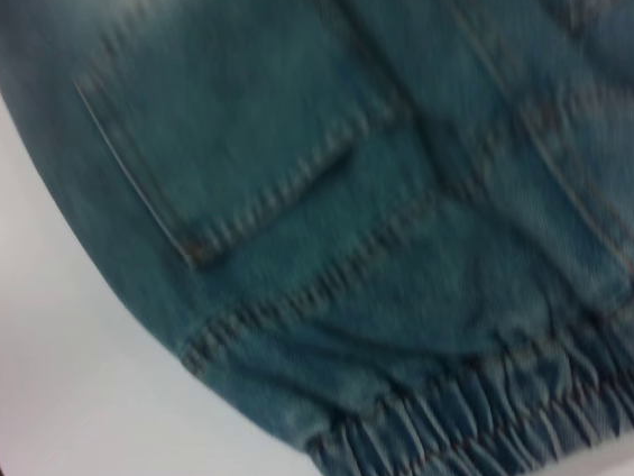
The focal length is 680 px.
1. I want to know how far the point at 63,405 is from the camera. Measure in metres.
Around 0.291 metres.
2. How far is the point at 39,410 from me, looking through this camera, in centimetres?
Around 29.3 centimetres.
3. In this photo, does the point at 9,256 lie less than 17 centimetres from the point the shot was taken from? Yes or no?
No.
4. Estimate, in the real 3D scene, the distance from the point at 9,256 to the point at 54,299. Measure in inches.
Around 1.3 inches.
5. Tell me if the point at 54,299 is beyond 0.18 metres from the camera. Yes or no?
Yes.
